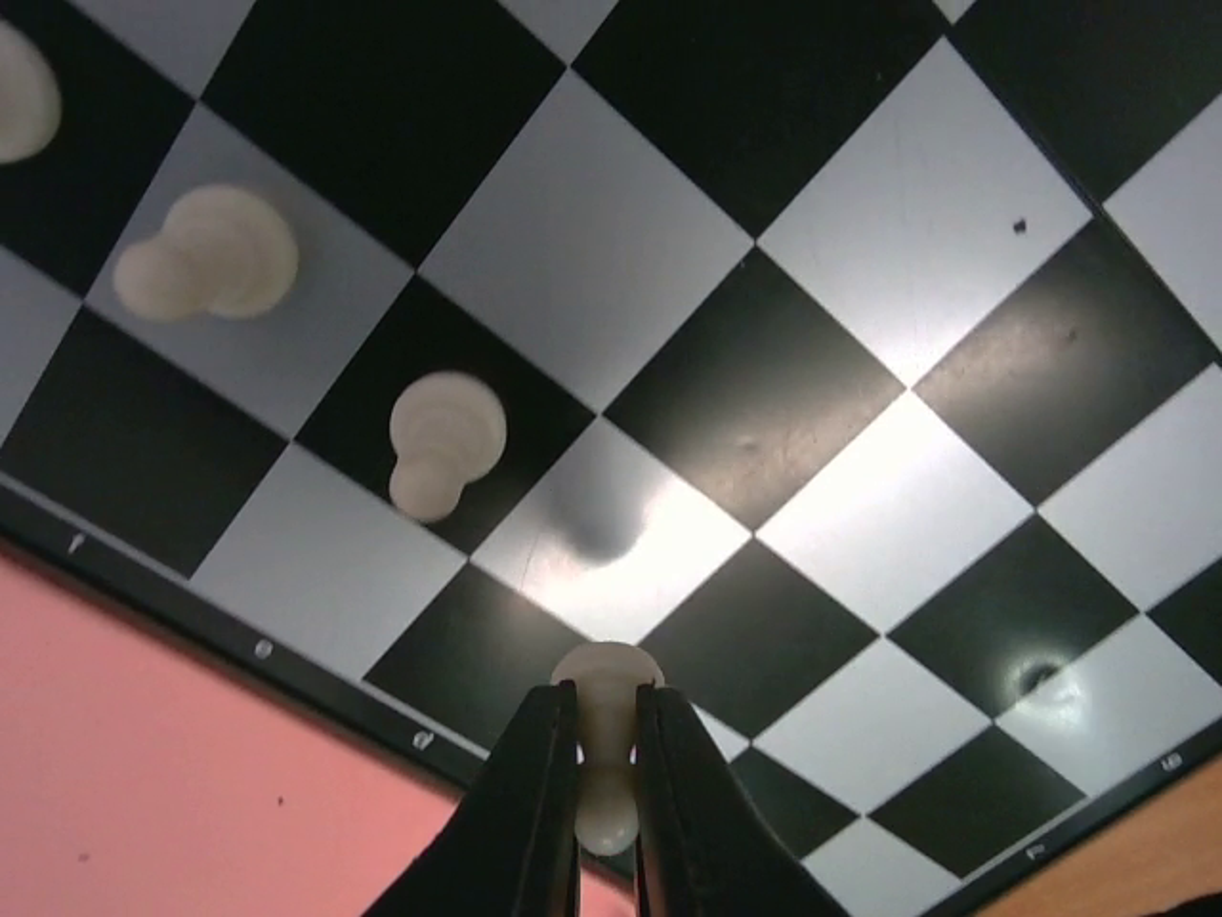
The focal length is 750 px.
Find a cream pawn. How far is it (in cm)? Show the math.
Location: (606, 673)
Endpoints: (602, 642), (633, 845)
Apparent size = √((633 − 602)² + (845 − 642)²) = 205 px
True size ≈ 2.4 cm
Distance = focal length × true size / apparent size = 750 × 2.4 / 205 = 8.8 cm
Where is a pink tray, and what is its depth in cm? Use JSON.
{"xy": [153, 784], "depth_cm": 15.4}
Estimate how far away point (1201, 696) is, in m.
0.134
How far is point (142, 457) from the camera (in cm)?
10.8
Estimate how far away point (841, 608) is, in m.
0.123
